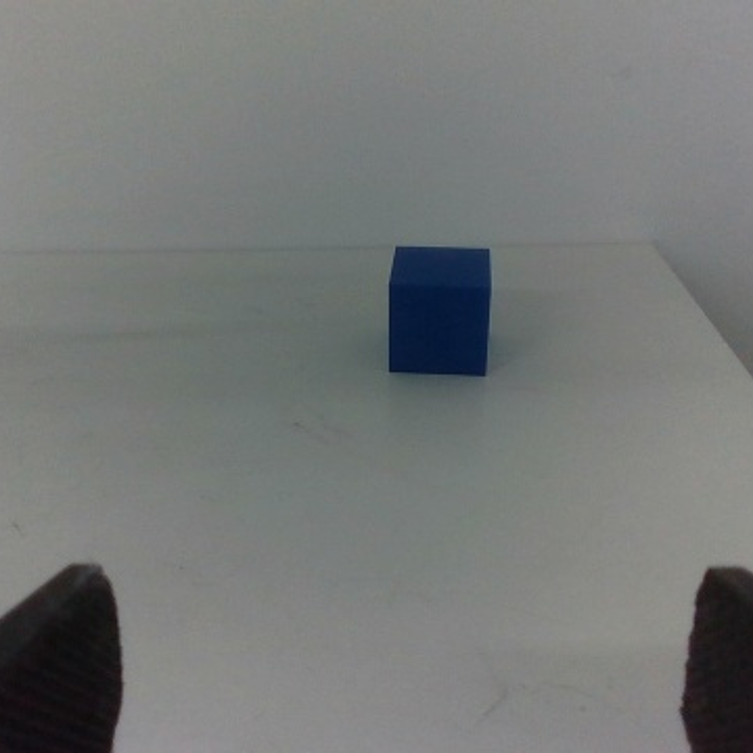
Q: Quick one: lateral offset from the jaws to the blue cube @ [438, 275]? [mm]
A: 34 mm to the right
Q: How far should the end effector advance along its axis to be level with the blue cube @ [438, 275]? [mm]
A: roughly 362 mm
